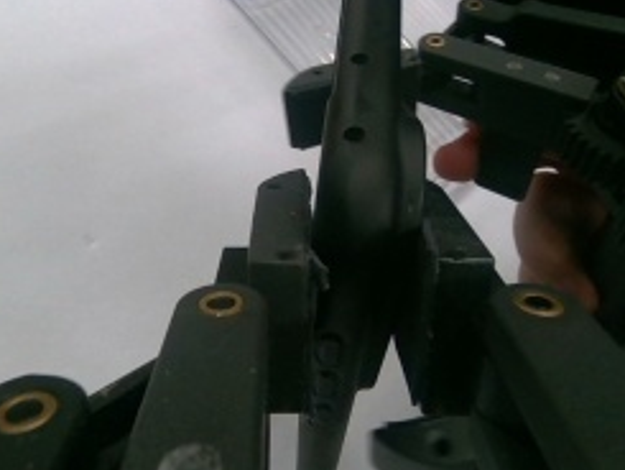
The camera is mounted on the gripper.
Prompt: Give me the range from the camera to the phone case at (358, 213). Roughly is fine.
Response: 83 millimeters from the camera.

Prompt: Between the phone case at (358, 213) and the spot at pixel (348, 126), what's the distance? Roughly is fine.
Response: Just about 16 millimeters.

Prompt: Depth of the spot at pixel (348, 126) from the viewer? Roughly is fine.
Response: About 89 millimeters.

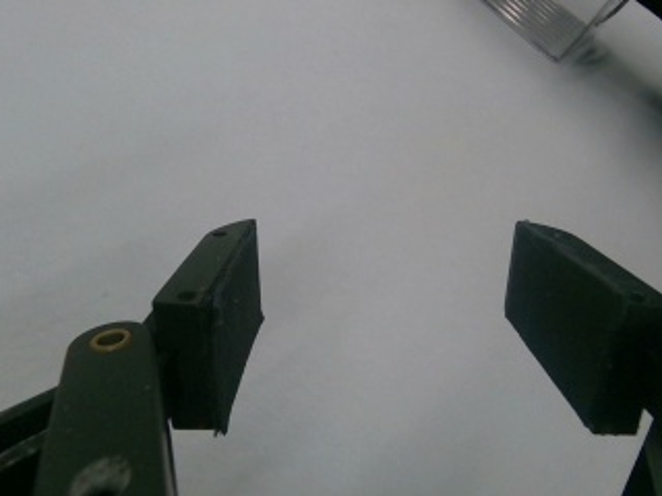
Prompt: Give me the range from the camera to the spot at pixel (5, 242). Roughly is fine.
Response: 154 millimeters from the camera.

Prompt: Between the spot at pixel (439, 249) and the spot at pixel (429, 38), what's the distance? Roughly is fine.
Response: Just about 169 millimeters.

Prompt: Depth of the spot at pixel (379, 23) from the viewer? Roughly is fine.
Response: About 292 millimeters.

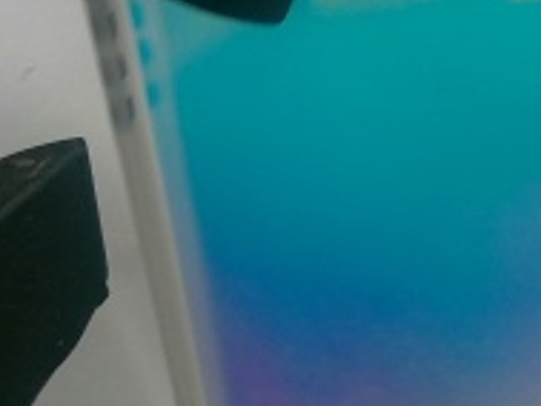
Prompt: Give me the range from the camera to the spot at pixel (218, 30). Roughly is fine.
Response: 69 millimeters from the camera.

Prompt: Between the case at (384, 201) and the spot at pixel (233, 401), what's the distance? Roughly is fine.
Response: Just about 52 millimeters.

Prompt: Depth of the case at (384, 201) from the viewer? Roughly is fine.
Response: About 77 millimeters.

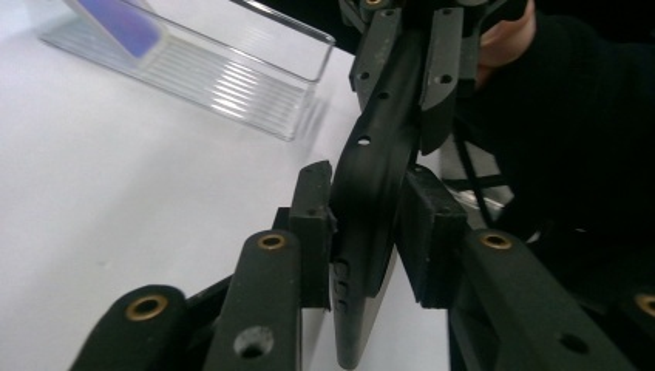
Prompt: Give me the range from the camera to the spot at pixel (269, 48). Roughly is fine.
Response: 421 millimeters from the camera.

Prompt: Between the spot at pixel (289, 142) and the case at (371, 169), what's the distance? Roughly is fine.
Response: Just about 252 millimeters.

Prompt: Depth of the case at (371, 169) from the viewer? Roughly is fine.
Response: About 85 millimeters.

